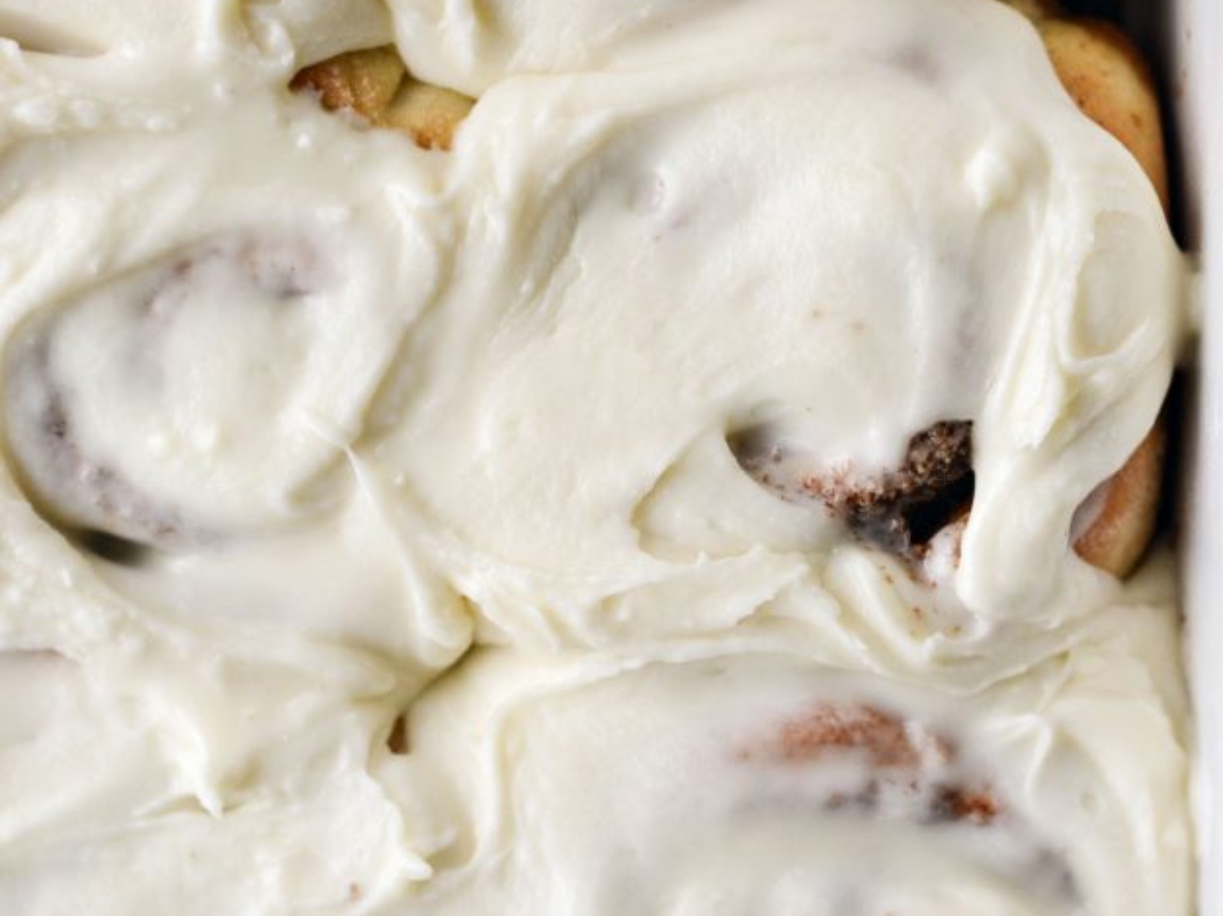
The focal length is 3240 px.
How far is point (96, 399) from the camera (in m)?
0.348
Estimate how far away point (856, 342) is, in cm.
34.7
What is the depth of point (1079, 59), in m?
0.364
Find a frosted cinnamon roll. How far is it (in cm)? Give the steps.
Position in the image: (788, 321)
Edge pixels: (381, 456), (1157, 198)
Apparent size = √((1157 − 381)² + (456 − 198)²) = 818 px
Actual size ≈ 8.8 cm
Depth = focal length × actual size / apparent size = 3240 × 8.8 / 818 = 34.9 cm
